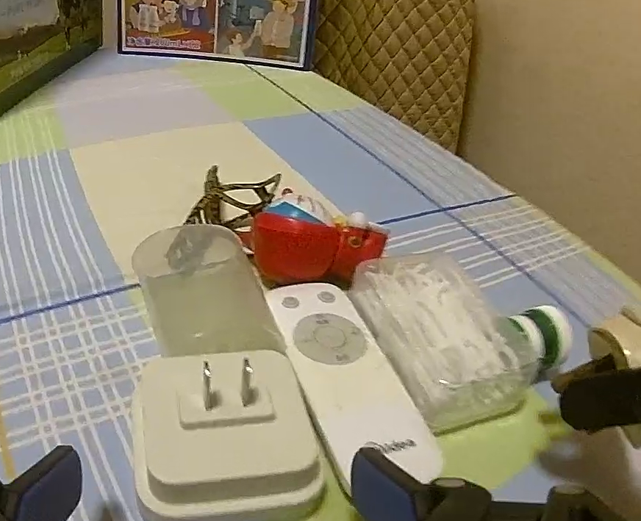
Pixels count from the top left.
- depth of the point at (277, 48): 58.5 centimeters
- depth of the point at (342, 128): 47.1 centimeters
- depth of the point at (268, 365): 19.6 centimeters
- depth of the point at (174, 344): 22.5 centimeters
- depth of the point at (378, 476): 11.9 centimeters
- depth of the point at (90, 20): 56.7 centimeters
